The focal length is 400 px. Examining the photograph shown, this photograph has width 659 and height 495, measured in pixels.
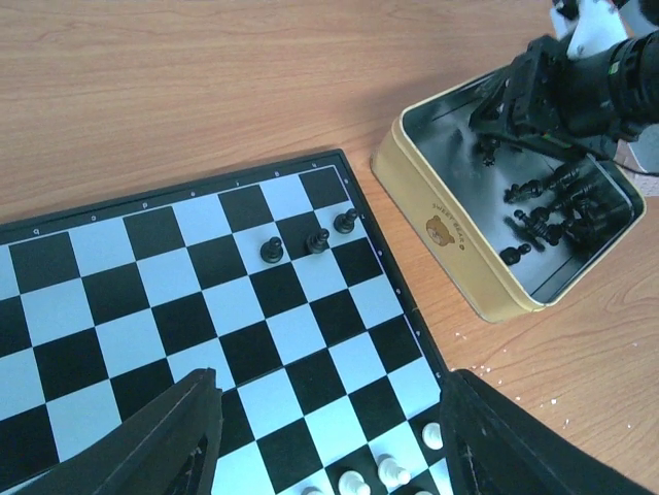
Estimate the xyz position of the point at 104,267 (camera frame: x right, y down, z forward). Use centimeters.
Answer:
(-13.6, 1.2, 24.5)

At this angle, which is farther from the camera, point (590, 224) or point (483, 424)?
point (590, 224)

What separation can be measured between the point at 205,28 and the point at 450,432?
38.7cm

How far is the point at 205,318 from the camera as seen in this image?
0.252 meters

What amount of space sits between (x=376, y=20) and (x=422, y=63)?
0.068 m

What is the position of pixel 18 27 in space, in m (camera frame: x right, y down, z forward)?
(-0.235, -0.168, 0.304)

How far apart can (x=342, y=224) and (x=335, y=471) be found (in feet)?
0.531

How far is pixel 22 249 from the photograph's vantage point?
0.773 ft

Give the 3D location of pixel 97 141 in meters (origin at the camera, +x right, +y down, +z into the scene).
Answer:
(-0.166, -0.077, 0.290)

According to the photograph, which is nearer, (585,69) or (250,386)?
(250,386)

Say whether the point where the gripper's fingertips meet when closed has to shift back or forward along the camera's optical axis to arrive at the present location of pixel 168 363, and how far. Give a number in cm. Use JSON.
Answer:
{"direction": "forward", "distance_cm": 14.1}

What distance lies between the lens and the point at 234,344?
0.251 m

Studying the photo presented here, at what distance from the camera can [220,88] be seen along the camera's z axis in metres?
0.337

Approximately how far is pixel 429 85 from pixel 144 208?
0.997ft

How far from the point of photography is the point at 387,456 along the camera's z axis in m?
0.253

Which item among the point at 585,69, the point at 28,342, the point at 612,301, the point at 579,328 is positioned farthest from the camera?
the point at 612,301

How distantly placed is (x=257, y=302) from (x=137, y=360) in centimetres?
7.8

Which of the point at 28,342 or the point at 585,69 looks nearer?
the point at 28,342

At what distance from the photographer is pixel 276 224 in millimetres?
289

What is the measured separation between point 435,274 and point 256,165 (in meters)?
0.169

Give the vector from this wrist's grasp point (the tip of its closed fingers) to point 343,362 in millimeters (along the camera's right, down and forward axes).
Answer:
(10, 40, 172)

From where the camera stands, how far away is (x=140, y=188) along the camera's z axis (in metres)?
0.287

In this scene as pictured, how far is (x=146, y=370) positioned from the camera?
9.12 inches

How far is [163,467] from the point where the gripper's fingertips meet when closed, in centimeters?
4.7

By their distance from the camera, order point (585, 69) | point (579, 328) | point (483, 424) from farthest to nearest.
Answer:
point (579, 328) → point (585, 69) → point (483, 424)

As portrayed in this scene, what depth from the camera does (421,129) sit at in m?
0.380

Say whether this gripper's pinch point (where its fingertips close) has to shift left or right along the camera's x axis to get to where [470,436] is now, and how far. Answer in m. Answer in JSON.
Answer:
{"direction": "right", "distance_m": 0.021}
